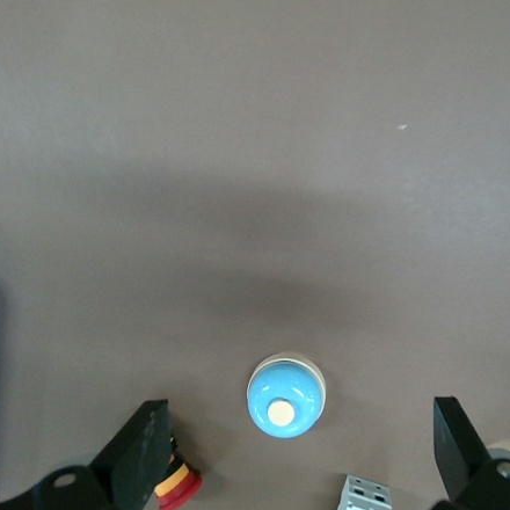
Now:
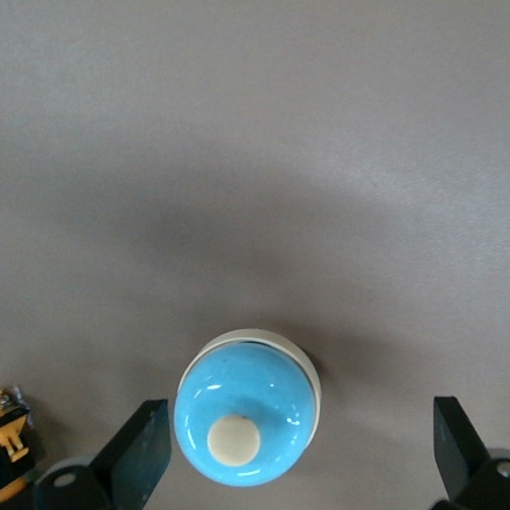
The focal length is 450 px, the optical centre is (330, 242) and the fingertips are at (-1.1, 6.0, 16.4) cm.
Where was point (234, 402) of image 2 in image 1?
[278, 395]
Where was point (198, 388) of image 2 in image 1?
[258, 390]
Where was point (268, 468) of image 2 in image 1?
[301, 425]
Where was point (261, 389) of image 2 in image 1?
[290, 386]
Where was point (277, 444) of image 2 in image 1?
[304, 412]
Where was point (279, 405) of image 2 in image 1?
[302, 393]
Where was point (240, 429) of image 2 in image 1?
[283, 406]
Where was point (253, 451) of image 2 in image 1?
[291, 417]
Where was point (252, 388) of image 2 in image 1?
[285, 387]
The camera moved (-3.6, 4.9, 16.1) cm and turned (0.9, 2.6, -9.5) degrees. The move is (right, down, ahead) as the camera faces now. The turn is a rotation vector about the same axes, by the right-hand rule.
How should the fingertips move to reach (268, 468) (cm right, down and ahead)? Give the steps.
Match in image 1: (301, 425)
Lens distortion: small
Corrected for the turn = (301, 425) rotated by (-0.9, -2.6, 9.5) degrees = (249, 425)
Parallax in y = 425 - 468 = -43 px
Pixels from centre = 425 - 242 = 183 px
Depth = (focal length * move down - pixels from centre * move ahead) / parallax = (450 * 4.9 - 183 * 16.1) / (-43) = (2205 - 2946.3) / (-43) = -741.3 / (-43) = 17.2 cm
Right of the camera = (x - centre x) * depth / focal length = (268 - 330) * 17.2 / 450 = -2.4 cm
Down from the camera = (y - centre y) * depth / focal length = (468 - 242) * 17.2 / 450 = 8.6 cm
Offset = (right, down, depth) - fingertips = (-2.4, 8.6, 17.2) - (-1.1, 6.0, 16.4) = (-1.3, 2.6, 0.8) cm
Is that point where the fingertips would close? no
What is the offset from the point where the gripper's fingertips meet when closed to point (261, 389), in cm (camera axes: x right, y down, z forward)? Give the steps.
Match in image 1: (290, 386)
Lens distortion: small, but the parallax is too slight for a reliable depth
Depth by eye: about 17.5 cm
Right of the camera = (x - centre x) * depth / focal length = (261 - 330) * 17.5 / 450 = -2.7 cm
Down from the camera = (y - centre y) * depth / focal length = (389 - 242) * 17.5 / 450 = 5.7 cm
Offset = (right, down, depth) - fingertips = (-2.7, 5.7, 17.5) - (-1.1, 6.0, 16.4) = (-1.6, -0.3, 1.1) cm
Is that point where the fingertips would close? maybe
